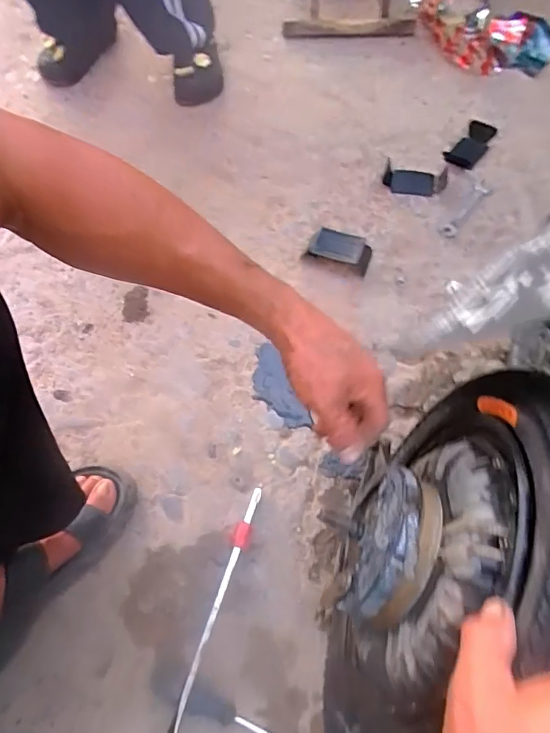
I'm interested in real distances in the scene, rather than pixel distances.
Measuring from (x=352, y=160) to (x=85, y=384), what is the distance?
660 mm

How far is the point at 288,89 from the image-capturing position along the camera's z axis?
1088 mm

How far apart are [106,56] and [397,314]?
0.992 metres

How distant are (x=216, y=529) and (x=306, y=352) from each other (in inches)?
12.60

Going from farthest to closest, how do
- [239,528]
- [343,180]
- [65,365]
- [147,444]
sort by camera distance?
[343,180]
[65,365]
[147,444]
[239,528]

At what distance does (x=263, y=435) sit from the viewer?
666 millimetres

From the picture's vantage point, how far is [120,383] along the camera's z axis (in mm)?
712

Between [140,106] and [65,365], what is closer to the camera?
[65,365]

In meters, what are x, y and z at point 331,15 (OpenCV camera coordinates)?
(0.132, -0.834, 1.169)

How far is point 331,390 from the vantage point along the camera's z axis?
381 millimetres

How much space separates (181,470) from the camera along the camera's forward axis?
642 mm

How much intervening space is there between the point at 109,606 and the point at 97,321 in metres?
0.422

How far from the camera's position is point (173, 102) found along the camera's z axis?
1.065 m

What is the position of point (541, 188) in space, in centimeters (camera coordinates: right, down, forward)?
(47.2, -31.3, 87.0)

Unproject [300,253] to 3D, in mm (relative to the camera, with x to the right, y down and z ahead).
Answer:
(42, -191, 825)

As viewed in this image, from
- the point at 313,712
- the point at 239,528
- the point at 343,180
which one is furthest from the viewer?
the point at 343,180

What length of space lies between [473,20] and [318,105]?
43.0 centimetres

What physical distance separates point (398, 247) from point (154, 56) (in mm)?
721

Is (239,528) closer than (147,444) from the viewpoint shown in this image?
Yes

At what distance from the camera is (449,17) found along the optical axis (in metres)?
1.172

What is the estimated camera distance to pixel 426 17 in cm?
113.1

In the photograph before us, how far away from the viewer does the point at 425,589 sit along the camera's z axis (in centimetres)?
34.4

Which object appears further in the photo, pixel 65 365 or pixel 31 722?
pixel 65 365
